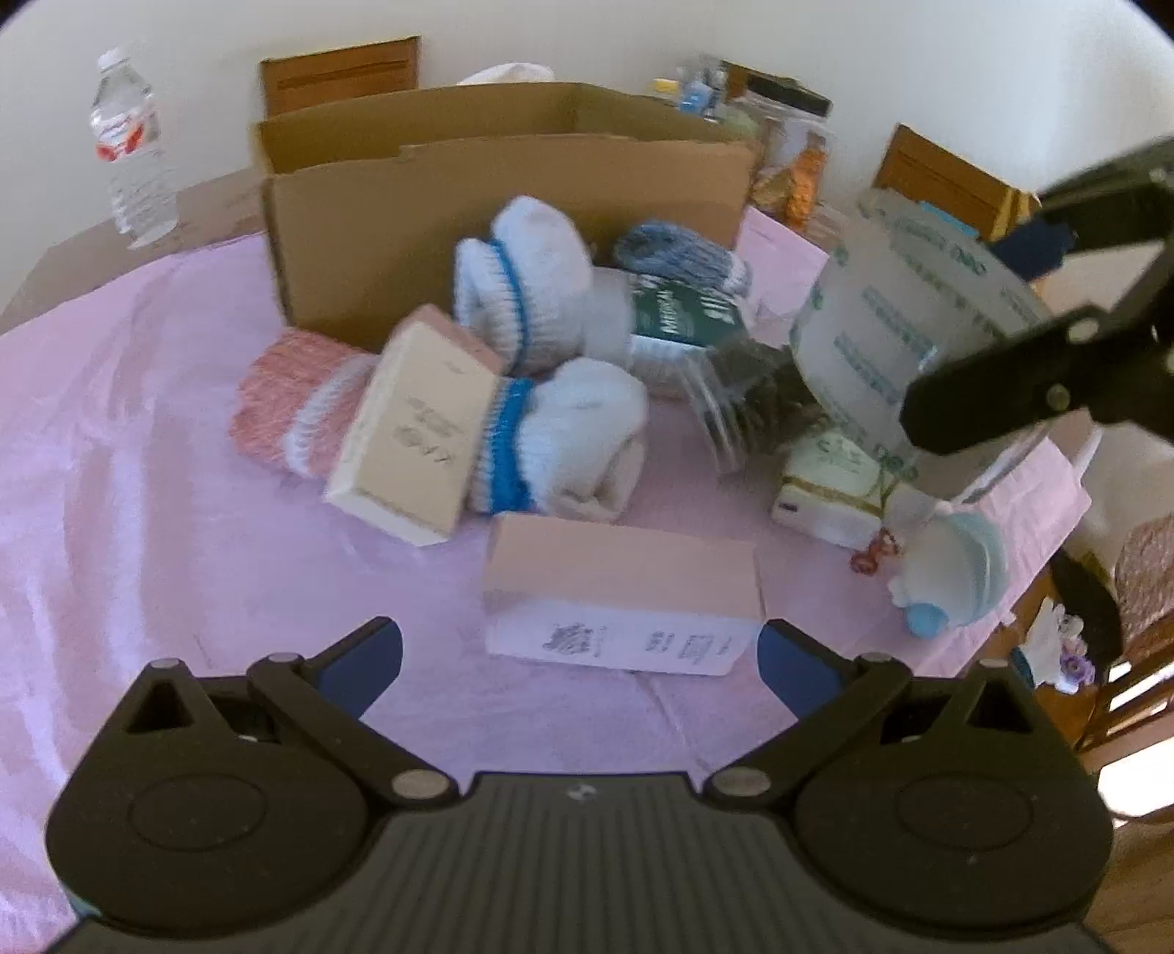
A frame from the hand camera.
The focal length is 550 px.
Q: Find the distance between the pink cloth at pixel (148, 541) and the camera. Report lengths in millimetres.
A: approximately 172 millimetres
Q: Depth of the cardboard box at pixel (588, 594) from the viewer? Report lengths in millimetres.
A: approximately 143 millimetres
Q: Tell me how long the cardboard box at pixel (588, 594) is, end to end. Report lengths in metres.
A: approximately 0.078 metres
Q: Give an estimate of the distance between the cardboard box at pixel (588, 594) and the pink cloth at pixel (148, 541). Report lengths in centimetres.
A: approximately 18.2 centimetres
